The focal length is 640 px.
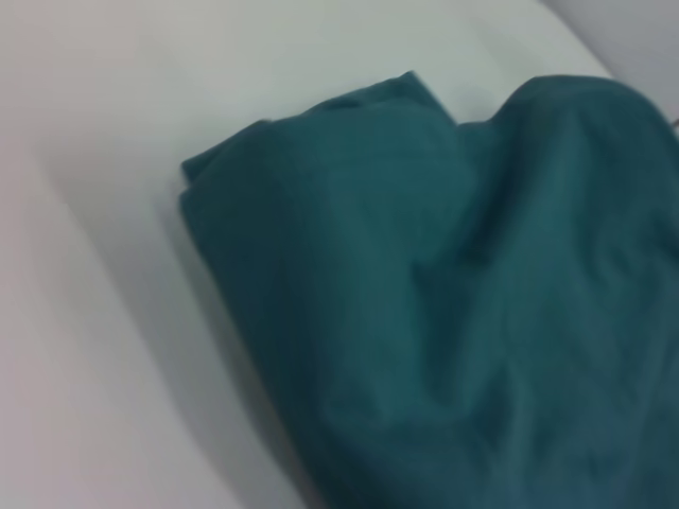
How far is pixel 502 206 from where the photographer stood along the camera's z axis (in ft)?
0.94

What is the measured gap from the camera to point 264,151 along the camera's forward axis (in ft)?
0.71

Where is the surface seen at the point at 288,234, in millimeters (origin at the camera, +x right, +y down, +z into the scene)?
(-15, -8, 213)

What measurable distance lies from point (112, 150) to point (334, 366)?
124mm

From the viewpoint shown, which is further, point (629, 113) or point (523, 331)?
point (629, 113)

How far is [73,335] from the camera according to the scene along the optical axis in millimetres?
200

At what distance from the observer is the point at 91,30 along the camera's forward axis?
0.28m

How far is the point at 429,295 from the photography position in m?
0.25

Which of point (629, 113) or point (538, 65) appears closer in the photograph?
point (629, 113)

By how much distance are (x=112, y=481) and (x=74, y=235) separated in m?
0.08

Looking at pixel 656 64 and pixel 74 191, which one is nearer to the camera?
pixel 74 191

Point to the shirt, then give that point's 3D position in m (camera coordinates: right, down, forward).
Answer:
(446, 308), at (0.043, 0.019, 0.244)

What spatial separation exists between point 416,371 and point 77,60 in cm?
18.7

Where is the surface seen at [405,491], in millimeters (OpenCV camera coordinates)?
(22, 71, 199)

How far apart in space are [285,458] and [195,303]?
62 mm

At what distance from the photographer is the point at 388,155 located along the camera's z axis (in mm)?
247

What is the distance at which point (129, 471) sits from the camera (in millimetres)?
186

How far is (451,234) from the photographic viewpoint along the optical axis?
26.5 centimetres
